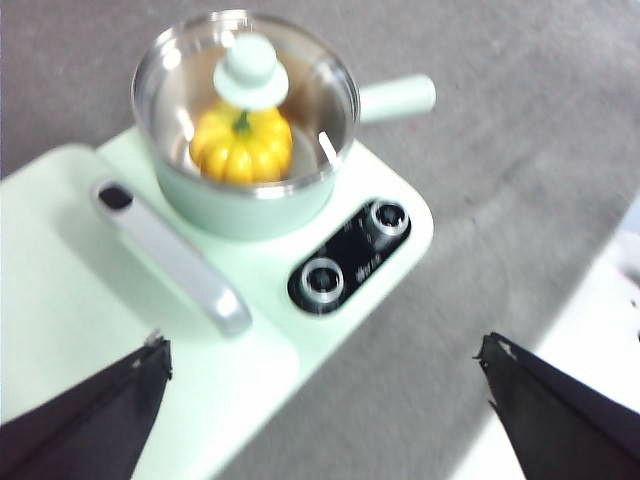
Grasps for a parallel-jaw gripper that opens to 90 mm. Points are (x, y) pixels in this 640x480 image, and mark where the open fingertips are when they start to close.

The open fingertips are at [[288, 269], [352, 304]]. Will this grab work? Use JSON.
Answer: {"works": false, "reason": "blocked"}

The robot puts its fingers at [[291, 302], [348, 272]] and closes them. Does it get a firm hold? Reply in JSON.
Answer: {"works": true}

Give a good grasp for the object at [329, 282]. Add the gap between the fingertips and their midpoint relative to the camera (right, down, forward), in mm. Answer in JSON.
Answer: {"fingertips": [[276, 296], [359, 272]], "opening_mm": 71, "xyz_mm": [-7, 35, 362]}

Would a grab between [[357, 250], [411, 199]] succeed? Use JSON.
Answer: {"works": true}

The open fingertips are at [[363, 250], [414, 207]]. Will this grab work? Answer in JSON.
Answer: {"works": true}

